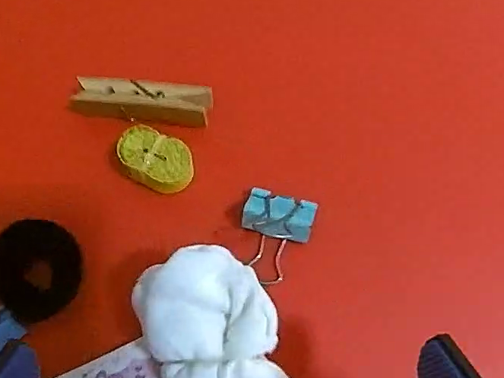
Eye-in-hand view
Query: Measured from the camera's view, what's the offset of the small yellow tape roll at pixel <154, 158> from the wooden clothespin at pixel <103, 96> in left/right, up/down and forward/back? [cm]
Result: 2.4 cm to the right, 2.8 cm down, 1.2 cm back
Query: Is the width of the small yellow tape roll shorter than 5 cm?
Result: yes
